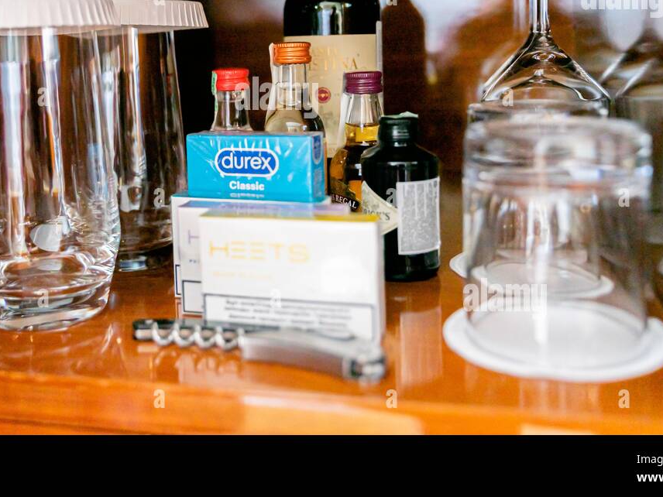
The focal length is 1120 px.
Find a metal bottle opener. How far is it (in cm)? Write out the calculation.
Position in the image: (273, 345)
Endpoints: (134, 325), (383, 361)
Size in the image = √((383 - 134)² + (361 - 325)²) = 252 px
True size ≈ 10.1 cm
Depth = focal length · true size / size in the image = 1120 · 10.1 / 252 = 44.9 cm
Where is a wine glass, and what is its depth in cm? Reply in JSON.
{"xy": [539, 44], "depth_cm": 59.5}
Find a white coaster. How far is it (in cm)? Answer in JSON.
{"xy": [635, 367], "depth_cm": 43.0}
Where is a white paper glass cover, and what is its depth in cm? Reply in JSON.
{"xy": [21, 12], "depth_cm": 46.3}
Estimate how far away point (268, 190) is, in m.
0.50
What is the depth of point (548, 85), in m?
0.58
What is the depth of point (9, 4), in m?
0.46
